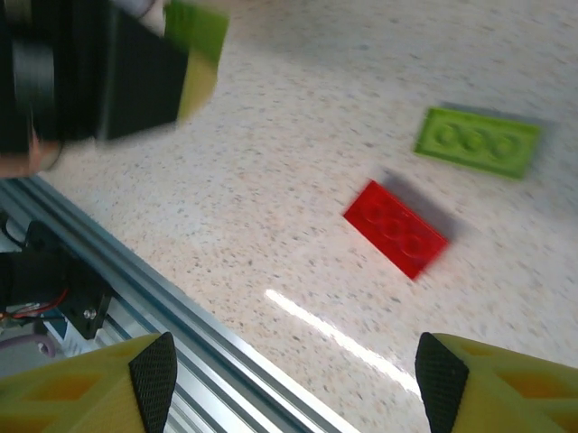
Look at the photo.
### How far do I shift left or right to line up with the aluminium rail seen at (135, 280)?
left by 17.0 centimeters

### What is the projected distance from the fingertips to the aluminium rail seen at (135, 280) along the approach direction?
about 24.5 centimeters

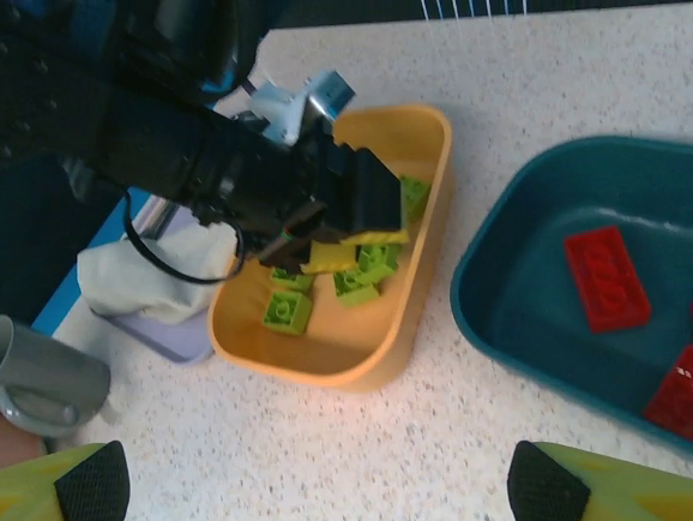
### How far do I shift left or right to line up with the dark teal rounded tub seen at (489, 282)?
right by 12.2 centimeters

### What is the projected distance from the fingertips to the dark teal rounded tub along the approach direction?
about 22.9 centimeters

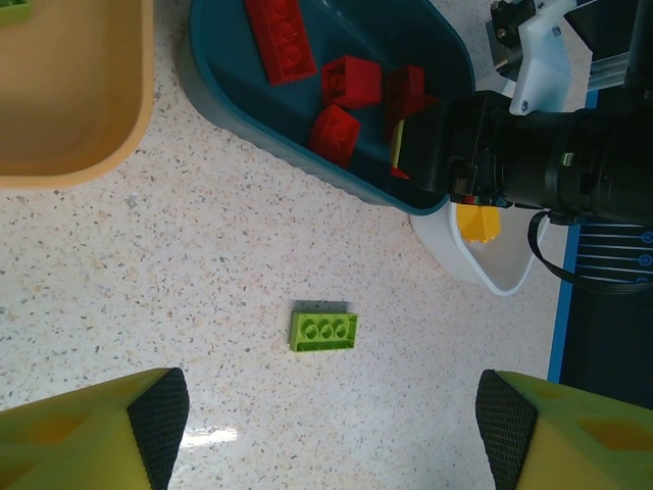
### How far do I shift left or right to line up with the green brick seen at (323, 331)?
left by 0.7 centimeters

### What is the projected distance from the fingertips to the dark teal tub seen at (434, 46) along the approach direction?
about 32.5 centimeters

